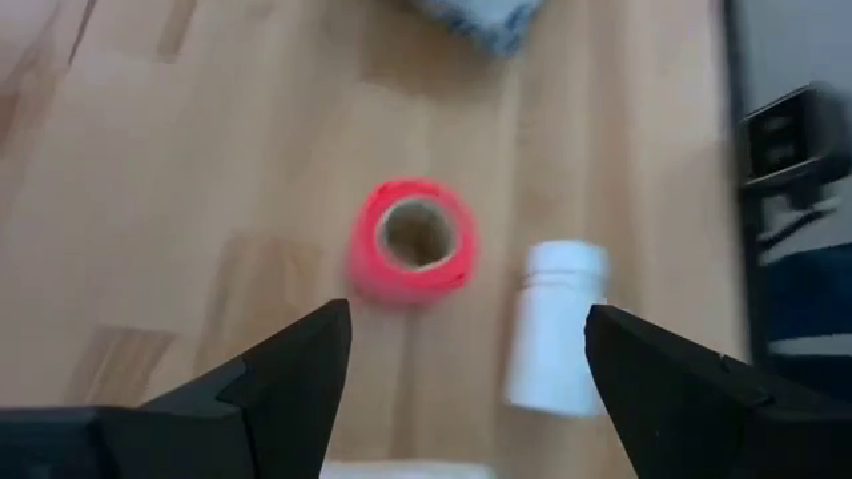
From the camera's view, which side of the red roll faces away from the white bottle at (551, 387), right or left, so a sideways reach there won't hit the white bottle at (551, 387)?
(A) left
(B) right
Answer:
(A) left
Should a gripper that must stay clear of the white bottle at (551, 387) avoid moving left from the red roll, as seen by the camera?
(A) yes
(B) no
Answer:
(B) no
